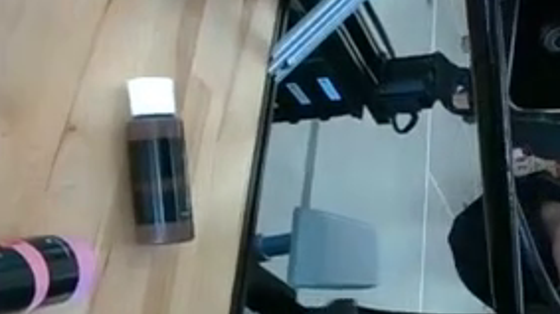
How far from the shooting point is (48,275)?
304 millimetres

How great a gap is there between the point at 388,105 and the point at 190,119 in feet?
1.325

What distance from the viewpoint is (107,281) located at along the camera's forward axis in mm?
383

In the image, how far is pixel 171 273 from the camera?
436mm

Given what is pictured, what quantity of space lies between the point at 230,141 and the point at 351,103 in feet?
1.006

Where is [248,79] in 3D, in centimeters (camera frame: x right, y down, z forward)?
(-2.4, -6.4, 55.7)

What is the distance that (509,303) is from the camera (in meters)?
0.096

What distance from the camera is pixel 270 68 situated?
595mm

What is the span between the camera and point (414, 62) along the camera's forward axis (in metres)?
0.822

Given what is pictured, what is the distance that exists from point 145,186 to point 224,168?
119mm

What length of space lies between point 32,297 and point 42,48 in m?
0.137

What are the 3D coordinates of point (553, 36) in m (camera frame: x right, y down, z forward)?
(0.071, -0.031, 0.160)

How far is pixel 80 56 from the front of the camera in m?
0.387

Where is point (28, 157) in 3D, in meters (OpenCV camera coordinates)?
(-0.124, 0.001, 0.346)

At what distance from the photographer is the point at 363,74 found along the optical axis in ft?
2.532

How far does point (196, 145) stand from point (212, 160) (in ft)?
0.072

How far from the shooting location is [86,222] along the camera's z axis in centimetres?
37.4
